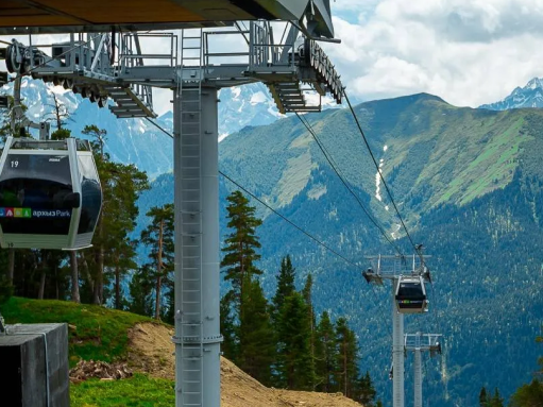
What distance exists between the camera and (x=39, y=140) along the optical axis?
1313cm

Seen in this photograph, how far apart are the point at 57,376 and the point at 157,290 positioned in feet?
170

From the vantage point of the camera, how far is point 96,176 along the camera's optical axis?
13.3m

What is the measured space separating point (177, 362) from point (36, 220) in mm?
8494

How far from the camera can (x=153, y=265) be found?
71831mm

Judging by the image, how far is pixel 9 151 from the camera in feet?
42.1

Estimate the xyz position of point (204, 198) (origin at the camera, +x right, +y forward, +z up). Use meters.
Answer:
(-1.41, 19.77, 0.12)

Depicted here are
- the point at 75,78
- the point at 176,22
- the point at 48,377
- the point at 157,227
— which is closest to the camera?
the point at 48,377

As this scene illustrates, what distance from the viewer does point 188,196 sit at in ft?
64.7

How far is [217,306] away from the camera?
2072cm

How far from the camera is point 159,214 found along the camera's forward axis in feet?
194

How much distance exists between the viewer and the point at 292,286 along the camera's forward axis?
249 ft

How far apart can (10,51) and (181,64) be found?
7.15m

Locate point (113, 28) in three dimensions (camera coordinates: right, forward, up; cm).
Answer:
(-250, 1468, 280)

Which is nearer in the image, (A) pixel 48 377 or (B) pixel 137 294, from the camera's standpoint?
(A) pixel 48 377

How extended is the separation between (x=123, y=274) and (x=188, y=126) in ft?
138

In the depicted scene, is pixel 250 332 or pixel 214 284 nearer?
pixel 214 284

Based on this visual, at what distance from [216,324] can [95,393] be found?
11.1 metres

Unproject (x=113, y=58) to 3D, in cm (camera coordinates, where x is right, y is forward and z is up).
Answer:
(-329, 1937, 304)

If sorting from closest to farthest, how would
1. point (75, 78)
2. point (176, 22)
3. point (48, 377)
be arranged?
point (48, 377)
point (176, 22)
point (75, 78)

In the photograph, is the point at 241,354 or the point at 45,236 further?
the point at 241,354

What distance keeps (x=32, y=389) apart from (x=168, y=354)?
88.0 feet

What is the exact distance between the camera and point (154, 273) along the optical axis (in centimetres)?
7178
